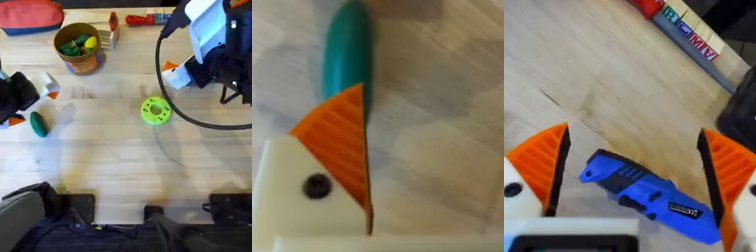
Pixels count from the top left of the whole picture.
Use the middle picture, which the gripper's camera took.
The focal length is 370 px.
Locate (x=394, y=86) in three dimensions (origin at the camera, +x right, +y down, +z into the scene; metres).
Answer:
(0.012, -0.029, 0.268)

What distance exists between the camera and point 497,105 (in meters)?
0.30

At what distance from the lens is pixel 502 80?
290 millimetres

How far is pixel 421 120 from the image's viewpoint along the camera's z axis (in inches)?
11.19

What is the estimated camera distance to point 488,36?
272 millimetres

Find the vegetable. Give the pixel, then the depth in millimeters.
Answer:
(346, 44), 219 millimeters

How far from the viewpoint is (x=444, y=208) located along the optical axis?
1.060 feet

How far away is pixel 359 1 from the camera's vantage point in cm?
23.5

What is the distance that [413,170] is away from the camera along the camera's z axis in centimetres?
30.0

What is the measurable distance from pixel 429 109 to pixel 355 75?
81 millimetres

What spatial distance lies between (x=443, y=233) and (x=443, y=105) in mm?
123

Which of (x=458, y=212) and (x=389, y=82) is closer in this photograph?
(x=389, y=82)

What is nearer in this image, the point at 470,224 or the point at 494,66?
the point at 494,66

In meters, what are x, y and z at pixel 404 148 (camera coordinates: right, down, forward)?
(0.020, 0.017, 0.290)

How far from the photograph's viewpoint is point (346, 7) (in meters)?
0.23

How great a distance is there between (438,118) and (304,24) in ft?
0.41

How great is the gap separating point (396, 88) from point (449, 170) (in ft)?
0.29
